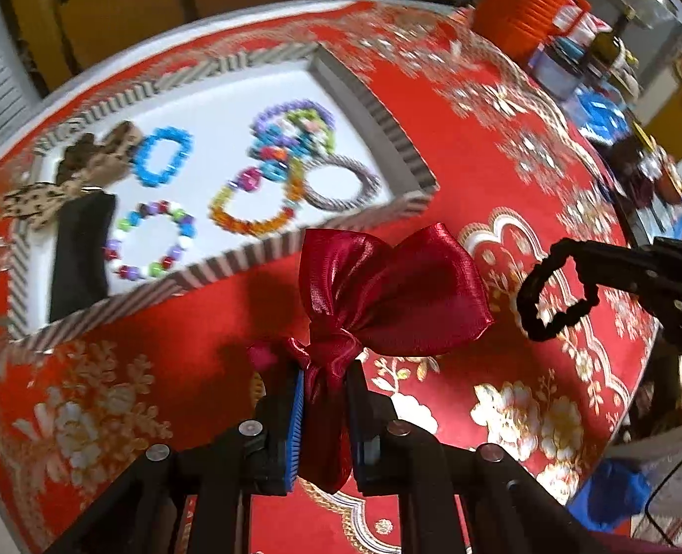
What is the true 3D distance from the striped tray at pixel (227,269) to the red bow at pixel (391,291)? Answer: 4.3 inches
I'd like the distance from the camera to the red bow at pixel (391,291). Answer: 4.4 inches
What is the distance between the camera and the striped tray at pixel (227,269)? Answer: 7.0 inches
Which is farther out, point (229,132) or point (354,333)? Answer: Point (229,132)
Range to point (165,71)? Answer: 10.9 inches
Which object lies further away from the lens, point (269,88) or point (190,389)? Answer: Point (269,88)
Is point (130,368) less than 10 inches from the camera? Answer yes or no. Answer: Yes
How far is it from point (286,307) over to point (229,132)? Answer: 6.6 inches
